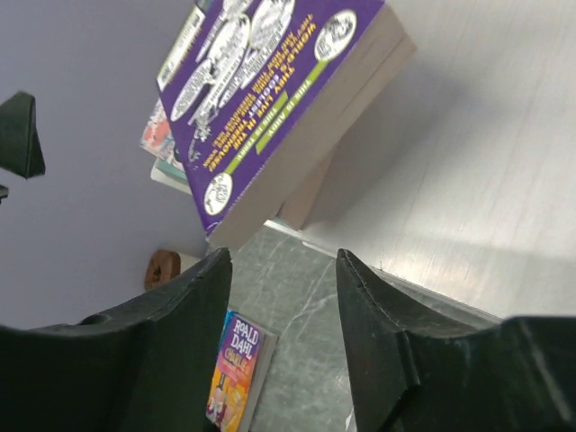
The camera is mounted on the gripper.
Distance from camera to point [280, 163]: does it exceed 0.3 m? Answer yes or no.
no
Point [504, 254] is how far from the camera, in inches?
5.8 in
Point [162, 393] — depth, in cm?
7.4 cm
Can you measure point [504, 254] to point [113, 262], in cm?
80.2 cm
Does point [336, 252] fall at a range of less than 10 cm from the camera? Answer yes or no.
no
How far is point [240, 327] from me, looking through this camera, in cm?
70.3 cm
